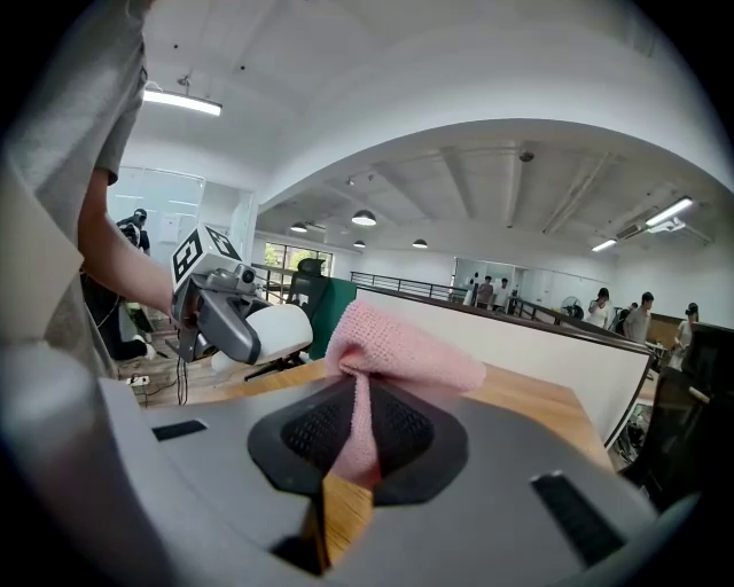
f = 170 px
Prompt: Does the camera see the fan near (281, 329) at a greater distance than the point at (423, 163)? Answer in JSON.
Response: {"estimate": false}

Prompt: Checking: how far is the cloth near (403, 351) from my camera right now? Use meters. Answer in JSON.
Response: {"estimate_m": 0.10}

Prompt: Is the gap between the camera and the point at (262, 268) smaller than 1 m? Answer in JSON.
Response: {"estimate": false}

